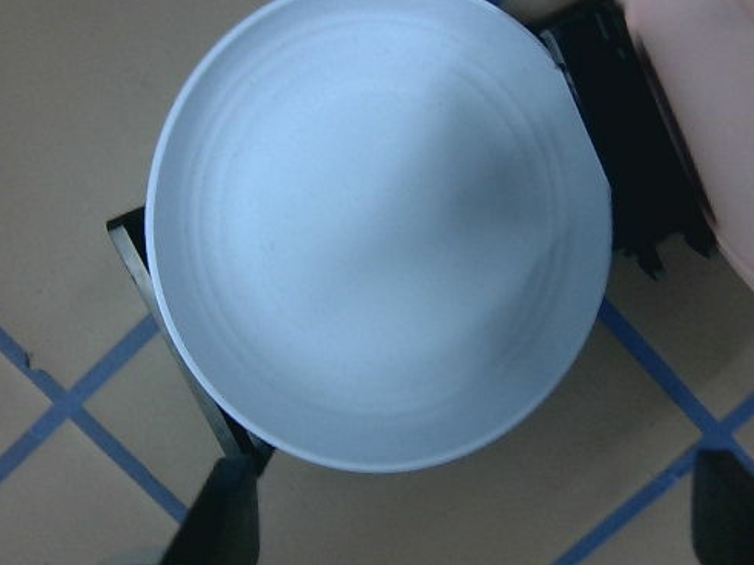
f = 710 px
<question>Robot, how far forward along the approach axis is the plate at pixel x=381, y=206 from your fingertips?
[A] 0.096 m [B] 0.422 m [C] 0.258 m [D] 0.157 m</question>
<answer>[D] 0.157 m</answer>
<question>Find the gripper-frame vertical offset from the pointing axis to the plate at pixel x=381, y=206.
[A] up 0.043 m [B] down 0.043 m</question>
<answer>[A] up 0.043 m</answer>
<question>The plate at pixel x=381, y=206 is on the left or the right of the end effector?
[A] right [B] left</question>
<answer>[B] left</answer>
